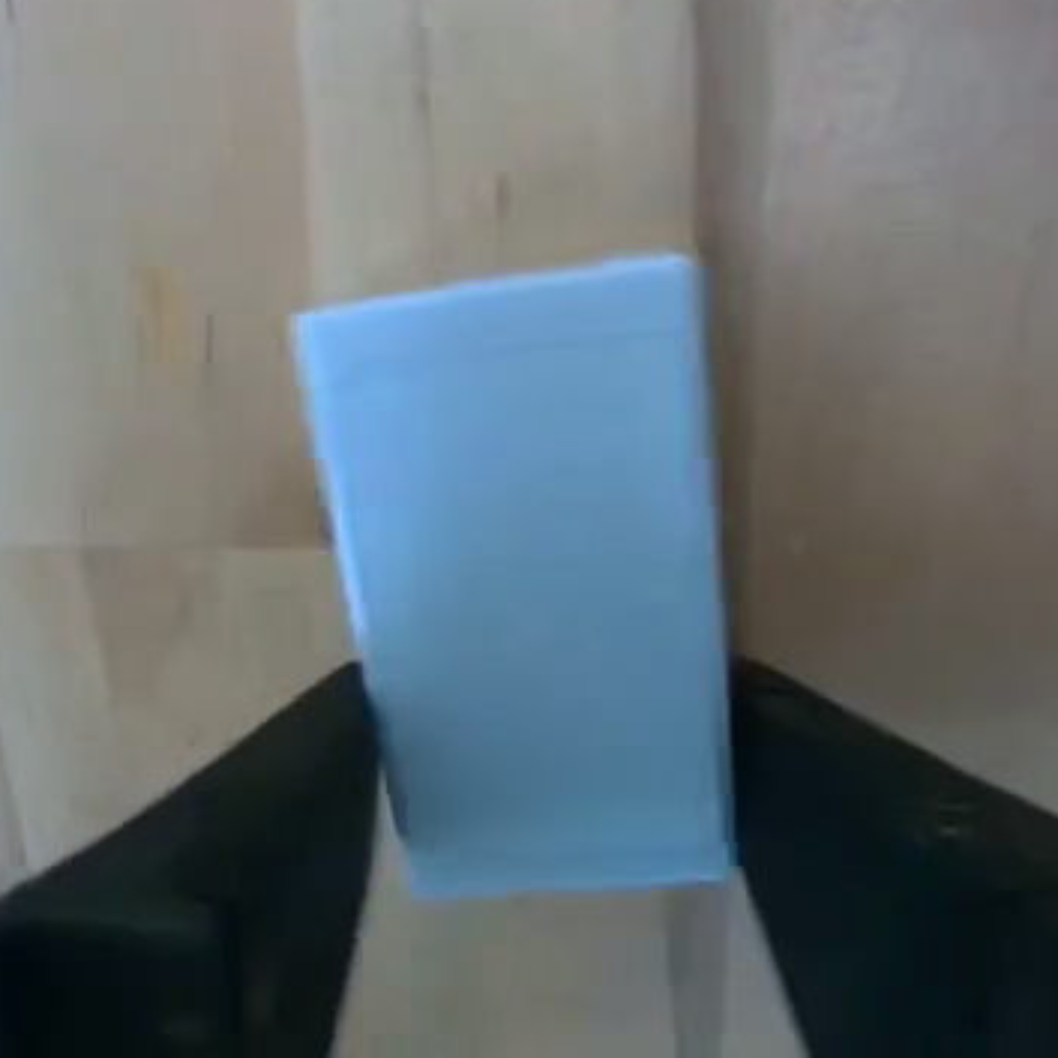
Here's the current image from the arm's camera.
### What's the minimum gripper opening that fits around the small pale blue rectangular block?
Roughly 3.4 centimetres.

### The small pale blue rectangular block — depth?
I'd say 8.4 centimetres.

